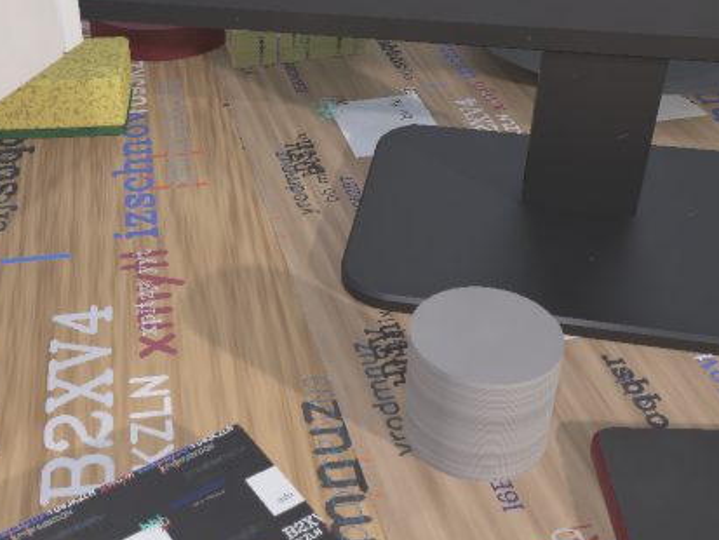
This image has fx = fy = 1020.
Of the cylinder at column 481, row 382 and the point at column 187, row 331, nearest the camera position is the cylinder at column 481, row 382.
Measured from the camera, the closer of the sponge at column 67, row 98 and the point at column 700, row 411 is the point at column 700, row 411.
In the depth comparison of the point at column 472, row 152 and the point at column 35, row 469, the closer one is the point at column 35, row 469.
Between the point at column 617, row 262 and the point at column 483, row 474, the one closer to the camera is the point at column 483, row 474.
The distance of the cylinder at column 481, row 382 from the sponge at column 67, row 98 is about 0.34 m.
The range from the camera to the point at column 545, row 155 is 0.52 m.
As the crow flies, the point at column 545, row 155 to the point at column 472, row 152 is 0.07 m.
